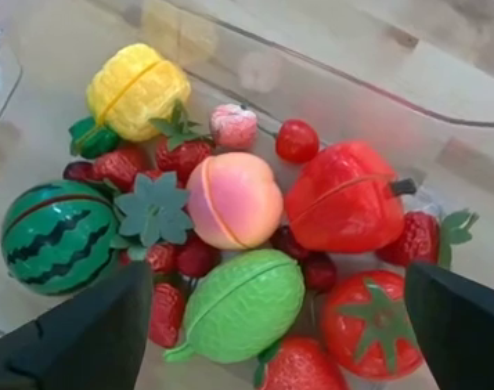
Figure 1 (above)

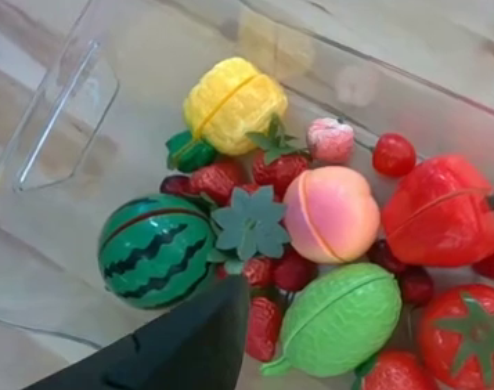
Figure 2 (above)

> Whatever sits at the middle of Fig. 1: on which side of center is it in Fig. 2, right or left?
Right
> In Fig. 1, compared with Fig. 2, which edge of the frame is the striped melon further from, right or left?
Right
